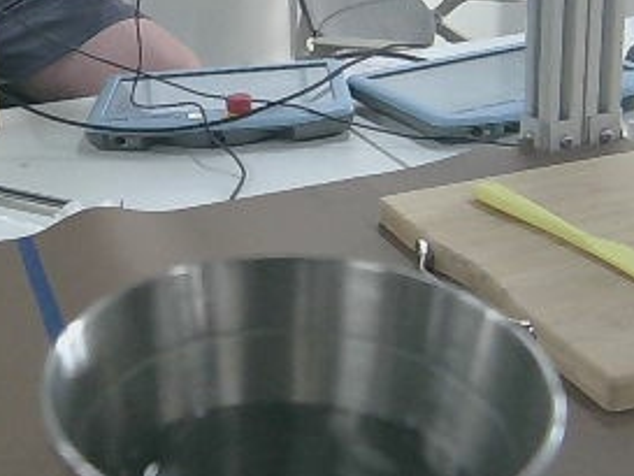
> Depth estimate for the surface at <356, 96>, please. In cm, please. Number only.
125.3
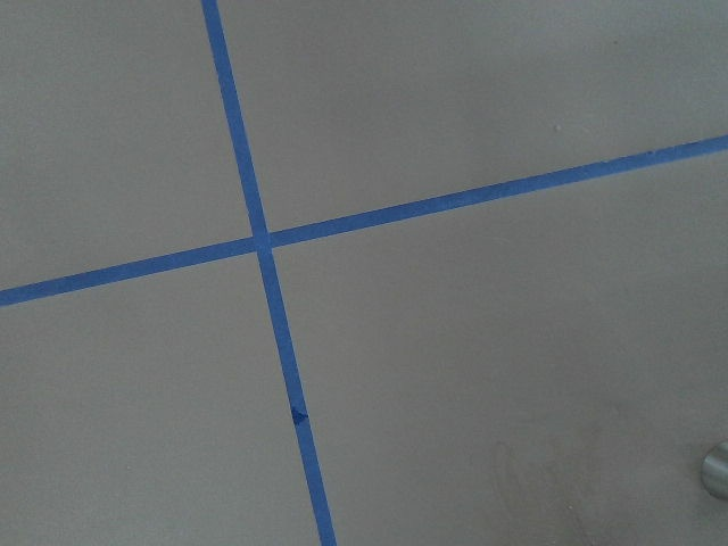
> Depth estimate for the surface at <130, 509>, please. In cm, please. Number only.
34.3
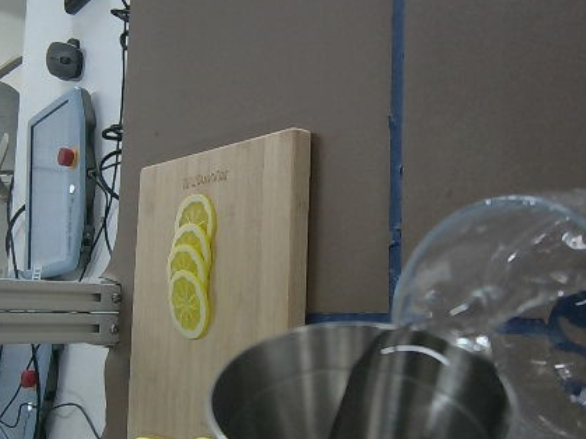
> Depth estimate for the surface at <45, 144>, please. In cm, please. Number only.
113.1
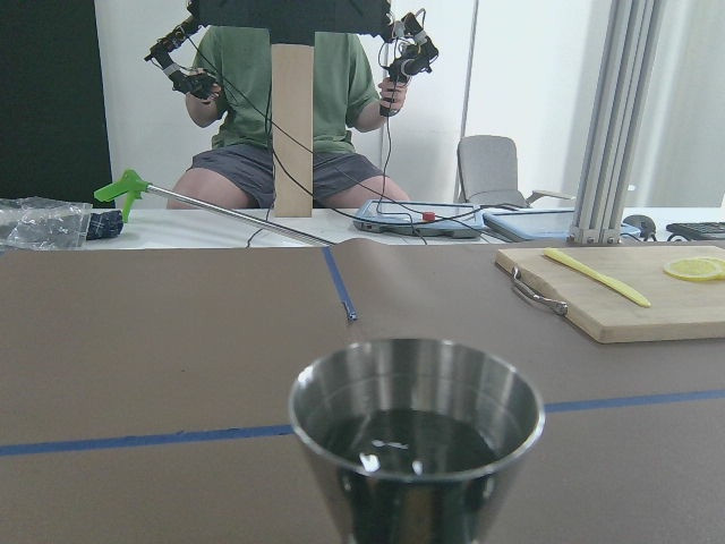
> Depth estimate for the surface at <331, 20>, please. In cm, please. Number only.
117.5
